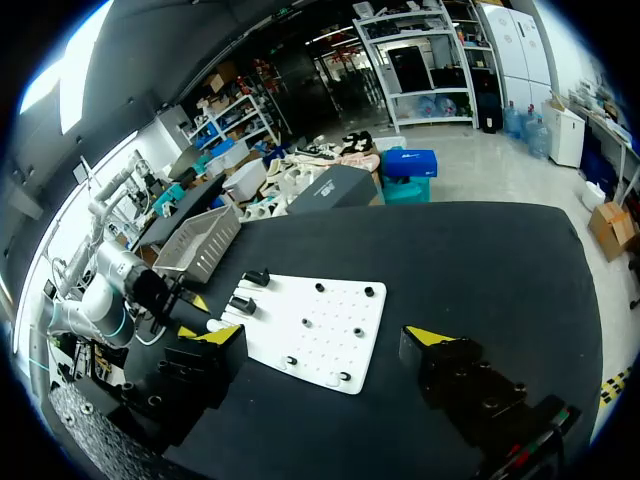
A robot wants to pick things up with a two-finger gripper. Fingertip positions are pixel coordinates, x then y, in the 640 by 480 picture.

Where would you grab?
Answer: [[242, 295], [253, 319]]

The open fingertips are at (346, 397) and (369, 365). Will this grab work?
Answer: No

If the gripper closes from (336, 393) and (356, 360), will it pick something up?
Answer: Yes

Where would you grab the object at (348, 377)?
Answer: [[339, 387], [352, 366]]

